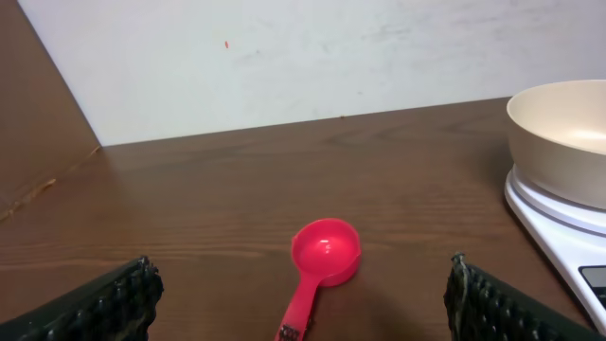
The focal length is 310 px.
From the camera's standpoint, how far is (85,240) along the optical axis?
1.329ft

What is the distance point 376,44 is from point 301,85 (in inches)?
6.00

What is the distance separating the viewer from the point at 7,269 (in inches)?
14.98

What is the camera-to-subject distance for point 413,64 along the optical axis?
54.9 cm

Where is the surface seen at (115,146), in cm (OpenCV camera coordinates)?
(-42.1, -5.5, 67.8)

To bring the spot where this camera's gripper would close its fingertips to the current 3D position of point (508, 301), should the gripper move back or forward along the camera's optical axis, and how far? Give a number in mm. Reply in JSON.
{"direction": "back", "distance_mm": 26}

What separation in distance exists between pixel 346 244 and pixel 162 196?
307 mm

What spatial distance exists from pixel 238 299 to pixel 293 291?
0.052 metres

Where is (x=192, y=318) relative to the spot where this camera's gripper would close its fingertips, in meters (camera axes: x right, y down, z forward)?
(-0.101, 0.100, 0.181)

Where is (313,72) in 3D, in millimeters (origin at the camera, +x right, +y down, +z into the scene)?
(16, -182, 569)

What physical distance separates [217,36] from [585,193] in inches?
21.69

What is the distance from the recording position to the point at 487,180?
0.369 m

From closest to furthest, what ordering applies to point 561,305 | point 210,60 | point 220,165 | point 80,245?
point 561,305 → point 80,245 → point 220,165 → point 210,60

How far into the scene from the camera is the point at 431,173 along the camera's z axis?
400 millimetres

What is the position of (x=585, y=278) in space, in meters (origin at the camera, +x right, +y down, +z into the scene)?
(0.207, 0.080, 0.225)

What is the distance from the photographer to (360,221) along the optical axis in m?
0.348

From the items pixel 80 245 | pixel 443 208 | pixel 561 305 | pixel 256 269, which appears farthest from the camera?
pixel 80 245

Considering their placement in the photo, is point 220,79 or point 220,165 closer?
point 220,165

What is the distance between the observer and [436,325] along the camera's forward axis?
0.235m

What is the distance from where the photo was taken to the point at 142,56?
0.575 metres

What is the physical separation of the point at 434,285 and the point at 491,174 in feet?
0.622

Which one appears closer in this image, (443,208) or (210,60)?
(443,208)

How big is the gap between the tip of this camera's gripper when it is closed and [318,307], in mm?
190

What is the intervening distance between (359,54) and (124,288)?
0.543m

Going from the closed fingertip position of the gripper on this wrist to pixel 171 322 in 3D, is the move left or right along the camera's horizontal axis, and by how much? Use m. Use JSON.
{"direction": "left", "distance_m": 0.120}

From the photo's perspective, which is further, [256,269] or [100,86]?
[100,86]

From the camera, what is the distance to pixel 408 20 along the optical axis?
20.07 inches
